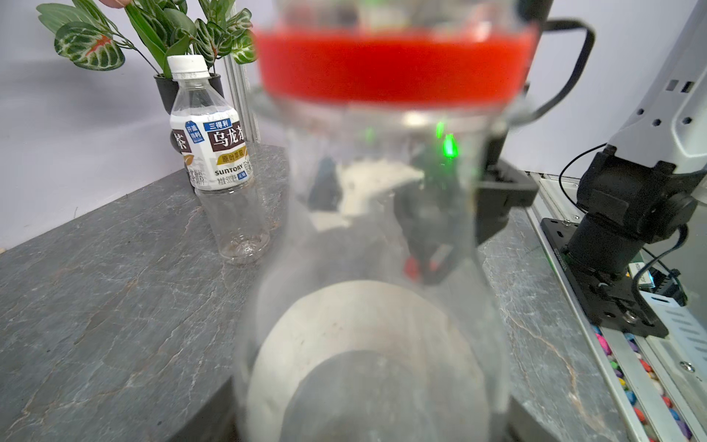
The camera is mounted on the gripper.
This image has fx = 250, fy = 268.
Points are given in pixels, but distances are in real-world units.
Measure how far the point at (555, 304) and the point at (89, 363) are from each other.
47.1 centimetres.
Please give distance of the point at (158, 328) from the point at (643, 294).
54.8 centimetres.
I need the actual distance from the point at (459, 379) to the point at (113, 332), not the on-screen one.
32.6 centimetres.
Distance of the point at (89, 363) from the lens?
21.8 centimetres.
